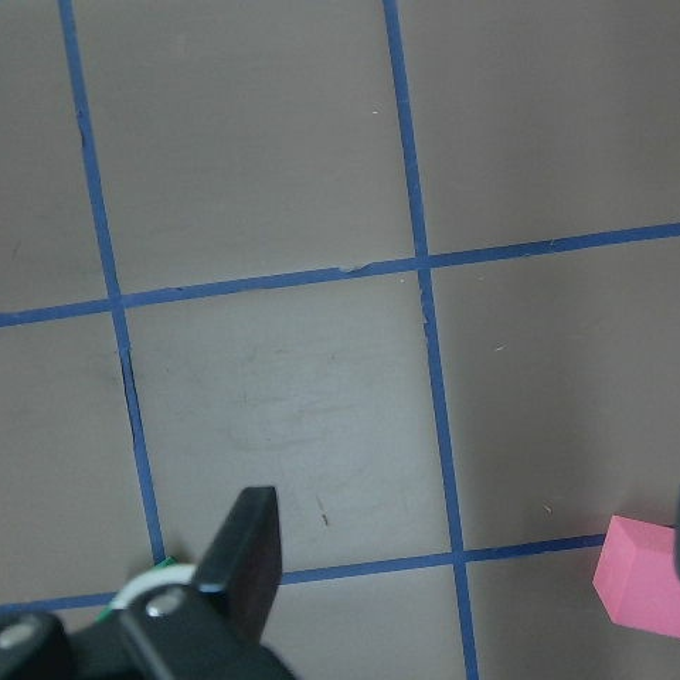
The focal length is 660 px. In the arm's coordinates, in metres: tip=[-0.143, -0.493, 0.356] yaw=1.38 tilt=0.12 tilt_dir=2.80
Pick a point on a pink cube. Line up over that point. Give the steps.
Pink cube: pixel (639, 588)
Where the gripper would land: (446, 346)
Error right in the picture ~ 0.133 m
Error up in the picture ~ -0.167 m
Picture right, in the arm's axes = (cos(yaw), sin(yaw)) = (cos(1.38), sin(1.38)) = (0.190, 0.982)
Picture up, in the arm's axes = (-sin(yaw), cos(yaw)) = (-0.982, 0.190)
Move = error right * picture right + error up * picture up = 0.133 * (0.190, 0.982) + (-0.167) * (-0.982, 0.190) = (0.189, 0.099) m
Target = tip + move = (-0.143, -0.493) + (0.189, 0.099) = (0.046, -0.394) m
Distance to move = sqrt(0.189**2 + 0.099**2) = 0.213 m
Lined up already (within 0.02 m)? 0.213 >= 0.02, so no
